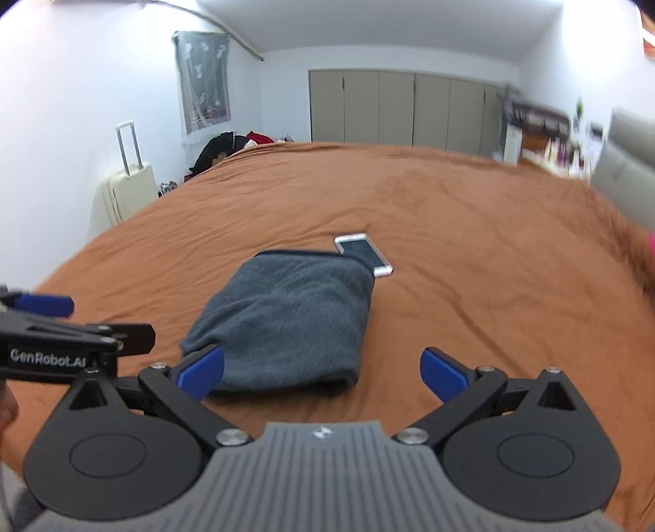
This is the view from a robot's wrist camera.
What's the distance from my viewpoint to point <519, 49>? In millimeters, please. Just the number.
1952
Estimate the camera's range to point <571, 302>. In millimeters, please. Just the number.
436
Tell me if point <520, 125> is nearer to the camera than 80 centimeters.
nope
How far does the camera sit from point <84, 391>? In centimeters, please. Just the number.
6.7
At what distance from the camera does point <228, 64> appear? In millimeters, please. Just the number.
2533
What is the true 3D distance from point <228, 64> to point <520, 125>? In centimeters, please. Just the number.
284.3
